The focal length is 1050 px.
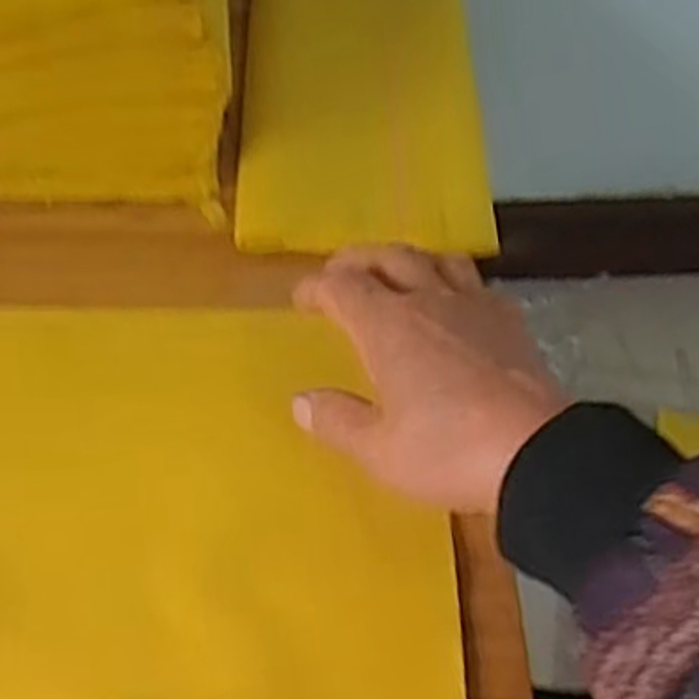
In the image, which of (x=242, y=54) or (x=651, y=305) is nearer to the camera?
(x=242, y=54)

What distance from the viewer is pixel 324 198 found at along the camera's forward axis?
0.53 meters

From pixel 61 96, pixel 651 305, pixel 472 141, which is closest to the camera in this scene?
pixel 61 96

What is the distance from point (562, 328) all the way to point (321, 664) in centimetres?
75.3

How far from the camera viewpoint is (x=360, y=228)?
1.694 feet

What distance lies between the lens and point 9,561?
1.348 feet

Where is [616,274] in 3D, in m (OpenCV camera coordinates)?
(0.289, -0.081, 1.147)

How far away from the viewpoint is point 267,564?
415 millimetres

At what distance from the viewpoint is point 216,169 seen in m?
0.54

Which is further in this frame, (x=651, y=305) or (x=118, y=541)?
(x=651, y=305)

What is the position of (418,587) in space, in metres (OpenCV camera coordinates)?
(0.027, 0.092, 0.409)

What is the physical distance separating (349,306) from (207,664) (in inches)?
5.63

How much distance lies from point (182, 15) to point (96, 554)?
23.1cm

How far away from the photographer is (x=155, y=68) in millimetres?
474

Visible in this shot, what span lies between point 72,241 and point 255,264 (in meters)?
0.09

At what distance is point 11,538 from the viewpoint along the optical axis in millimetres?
416

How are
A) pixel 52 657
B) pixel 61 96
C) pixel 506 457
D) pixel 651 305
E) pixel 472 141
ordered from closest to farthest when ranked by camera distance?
pixel 506 457, pixel 52 657, pixel 61 96, pixel 472 141, pixel 651 305

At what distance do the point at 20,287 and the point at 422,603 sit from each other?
0.792 ft

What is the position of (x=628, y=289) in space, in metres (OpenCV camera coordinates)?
(0.302, -0.066, 1.148)

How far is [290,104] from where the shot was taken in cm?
57.0

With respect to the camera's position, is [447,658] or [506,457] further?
[447,658]

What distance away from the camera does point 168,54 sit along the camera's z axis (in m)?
0.47

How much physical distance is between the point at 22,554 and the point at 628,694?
238 mm
